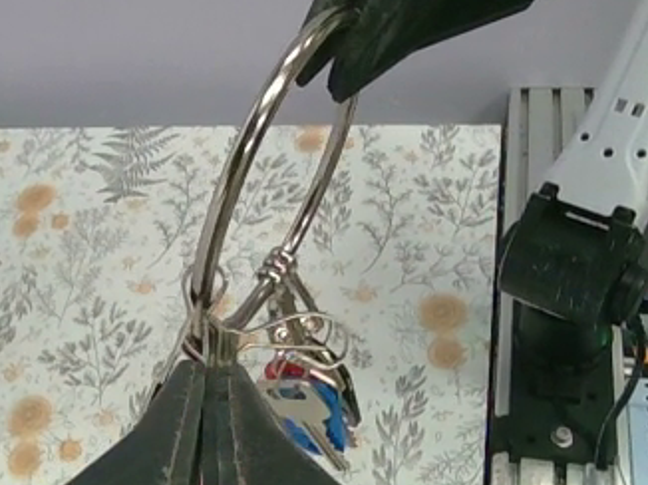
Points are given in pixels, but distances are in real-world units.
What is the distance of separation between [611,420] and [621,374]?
2.10 inches

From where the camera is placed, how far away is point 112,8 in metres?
0.822

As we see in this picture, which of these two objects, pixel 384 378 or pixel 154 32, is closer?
pixel 384 378

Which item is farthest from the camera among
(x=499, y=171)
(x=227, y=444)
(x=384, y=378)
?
(x=499, y=171)

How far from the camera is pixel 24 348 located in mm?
673

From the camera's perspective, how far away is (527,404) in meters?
0.577

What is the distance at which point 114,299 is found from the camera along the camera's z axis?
703mm

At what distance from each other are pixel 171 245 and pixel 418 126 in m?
0.279

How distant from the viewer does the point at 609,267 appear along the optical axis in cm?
49.3

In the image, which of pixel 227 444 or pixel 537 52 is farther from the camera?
pixel 537 52

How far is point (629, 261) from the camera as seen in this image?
503mm

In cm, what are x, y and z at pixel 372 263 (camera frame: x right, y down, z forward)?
(4.1, 1.9, 69.7)

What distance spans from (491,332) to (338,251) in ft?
0.510

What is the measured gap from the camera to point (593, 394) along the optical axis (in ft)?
1.893

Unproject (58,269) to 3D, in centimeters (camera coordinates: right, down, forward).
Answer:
(-26.1, 2.6, 73.6)

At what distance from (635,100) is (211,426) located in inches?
18.03

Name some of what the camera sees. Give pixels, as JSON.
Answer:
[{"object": "keys", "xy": [305, 402]}, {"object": "ring", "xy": [239, 167]}]

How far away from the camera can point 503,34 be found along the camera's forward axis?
2.592 feet
